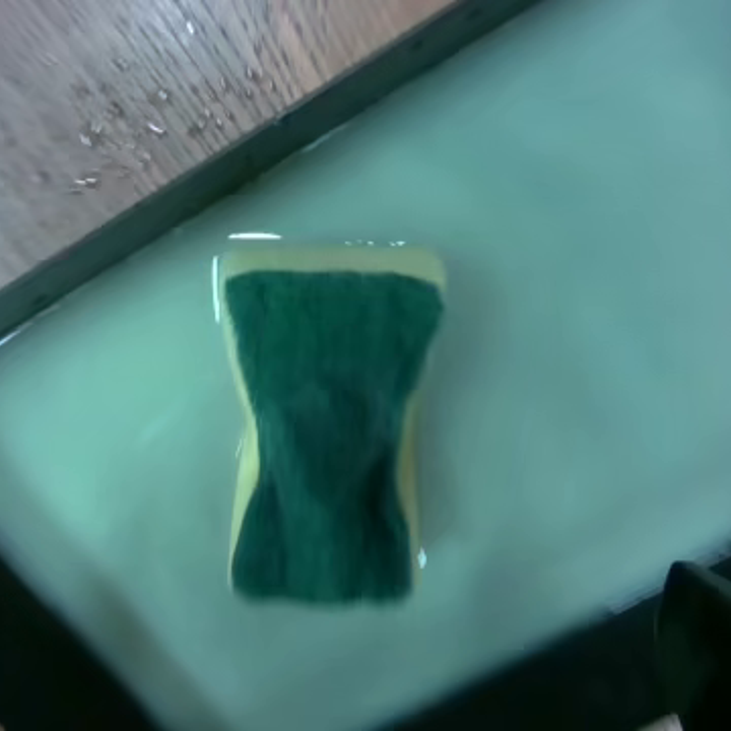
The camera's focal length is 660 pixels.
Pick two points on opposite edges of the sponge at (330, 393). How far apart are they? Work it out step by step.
Actual size ≈ 9.4 cm
Endpoints: (330, 250), (330, 602)
Size in the image = 602 − 250 = 352 px
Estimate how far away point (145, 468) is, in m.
0.190
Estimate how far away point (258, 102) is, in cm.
16.7
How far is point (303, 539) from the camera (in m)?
0.170
